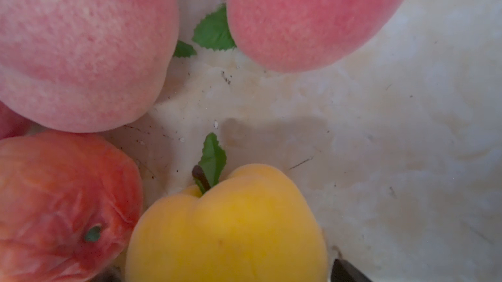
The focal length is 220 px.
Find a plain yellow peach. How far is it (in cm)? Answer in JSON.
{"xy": [225, 260], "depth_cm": 7.2}
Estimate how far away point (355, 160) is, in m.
0.133
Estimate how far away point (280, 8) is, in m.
0.077
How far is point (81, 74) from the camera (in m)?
0.075
